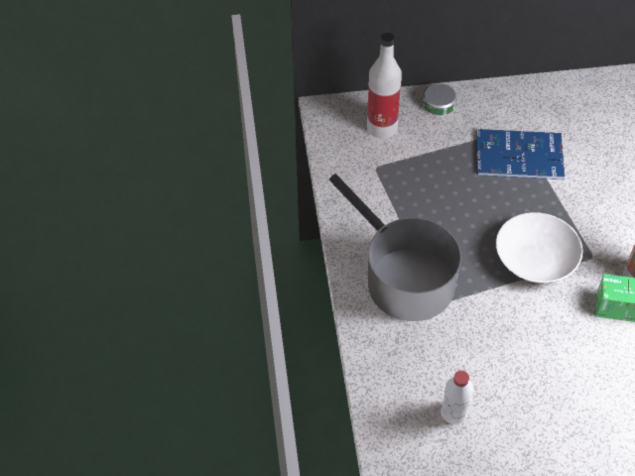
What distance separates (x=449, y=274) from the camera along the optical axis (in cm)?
238.0

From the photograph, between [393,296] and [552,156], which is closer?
[393,296]

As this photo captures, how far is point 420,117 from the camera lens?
2668mm

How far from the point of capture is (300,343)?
9.842 feet

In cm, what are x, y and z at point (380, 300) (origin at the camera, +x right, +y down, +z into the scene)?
(13.7, 13.7, 230.4)

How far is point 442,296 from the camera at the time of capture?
7.411 ft

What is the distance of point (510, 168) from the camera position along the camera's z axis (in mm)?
2553

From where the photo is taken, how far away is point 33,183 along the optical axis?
3.351m

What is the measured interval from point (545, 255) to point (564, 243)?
0.167ft

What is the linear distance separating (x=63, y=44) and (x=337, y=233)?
1.715 m

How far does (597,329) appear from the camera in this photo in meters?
2.297

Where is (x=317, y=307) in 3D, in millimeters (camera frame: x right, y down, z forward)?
(1, 202, 3070)

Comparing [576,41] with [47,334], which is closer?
[576,41]

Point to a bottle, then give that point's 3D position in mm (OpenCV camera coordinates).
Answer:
(456, 398), at (273, 314, 2082)

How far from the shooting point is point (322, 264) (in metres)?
3.161

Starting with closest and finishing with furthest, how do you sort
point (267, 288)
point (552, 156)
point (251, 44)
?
point (267, 288)
point (552, 156)
point (251, 44)

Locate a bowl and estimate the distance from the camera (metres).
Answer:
[539,247], 2.422 metres

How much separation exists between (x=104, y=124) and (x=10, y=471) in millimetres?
1224

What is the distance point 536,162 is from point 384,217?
1.324 ft
